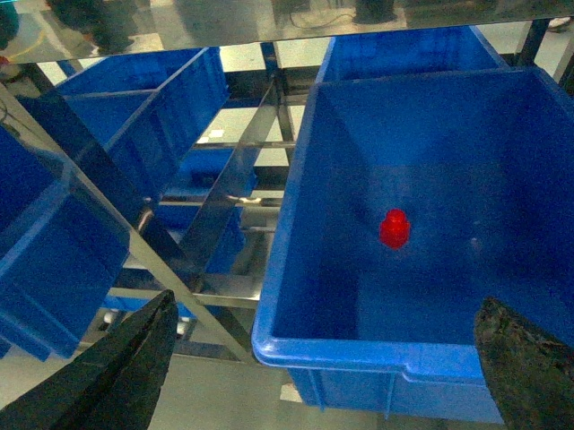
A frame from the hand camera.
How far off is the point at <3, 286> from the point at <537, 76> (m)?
Approximately 0.736 meters.
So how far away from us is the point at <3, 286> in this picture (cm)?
Approximately 37.9 centimeters.
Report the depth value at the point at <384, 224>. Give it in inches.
Approximately 20.8 inches.
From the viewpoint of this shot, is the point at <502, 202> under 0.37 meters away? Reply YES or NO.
NO.
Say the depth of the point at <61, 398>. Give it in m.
Approximately 0.063 meters.
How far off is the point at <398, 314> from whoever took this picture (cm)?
Approximately 46.7 centimeters.
